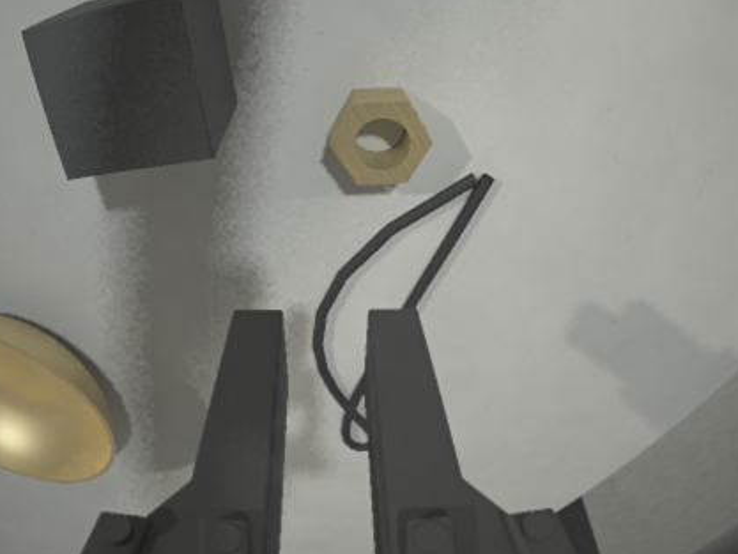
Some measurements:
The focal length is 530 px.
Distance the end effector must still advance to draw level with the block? 0.063 meters in the pointing direction.
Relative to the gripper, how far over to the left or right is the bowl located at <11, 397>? 0.200 meters left, roughly.
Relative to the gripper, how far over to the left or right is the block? That's 0.053 meters left.
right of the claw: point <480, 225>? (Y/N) Y
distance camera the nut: Depth: 0.199 meters.
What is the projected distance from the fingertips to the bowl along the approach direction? 0.107 meters or so.
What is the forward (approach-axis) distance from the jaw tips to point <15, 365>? Estimated 0.108 meters.
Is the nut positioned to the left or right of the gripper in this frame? I'm going with right.
